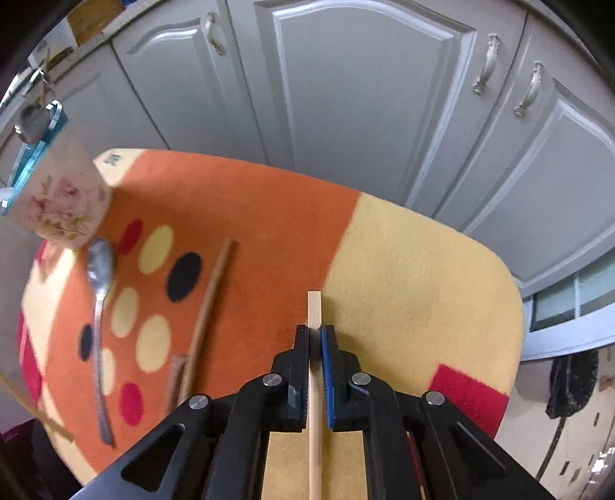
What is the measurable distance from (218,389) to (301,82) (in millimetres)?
453

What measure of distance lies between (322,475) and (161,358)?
12.4 cm

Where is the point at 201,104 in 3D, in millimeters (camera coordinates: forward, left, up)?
(438, 271, 425)

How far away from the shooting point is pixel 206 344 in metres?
0.13

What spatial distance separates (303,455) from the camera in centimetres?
10.5

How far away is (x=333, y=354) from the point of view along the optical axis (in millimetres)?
94

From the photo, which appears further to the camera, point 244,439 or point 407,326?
point 407,326

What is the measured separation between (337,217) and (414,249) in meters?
0.06

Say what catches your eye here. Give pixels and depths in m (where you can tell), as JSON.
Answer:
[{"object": "small table", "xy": [423, 269], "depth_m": 0.138}, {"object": "brown chopstick", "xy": [210, 308], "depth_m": 0.137}, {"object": "metal spoon", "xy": [100, 277]}]

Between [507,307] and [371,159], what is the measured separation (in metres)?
0.40

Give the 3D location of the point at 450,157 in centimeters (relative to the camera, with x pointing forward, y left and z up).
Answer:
(33.1, -25.1, 20.5)

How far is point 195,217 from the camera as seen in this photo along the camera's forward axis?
0.536ft

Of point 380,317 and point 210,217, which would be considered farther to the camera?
point 210,217

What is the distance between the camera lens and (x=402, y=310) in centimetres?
13.0

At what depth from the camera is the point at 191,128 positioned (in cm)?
54.4

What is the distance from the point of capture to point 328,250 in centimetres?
14.6

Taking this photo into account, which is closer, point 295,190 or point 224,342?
point 224,342

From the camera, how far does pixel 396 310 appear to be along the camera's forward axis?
131 millimetres
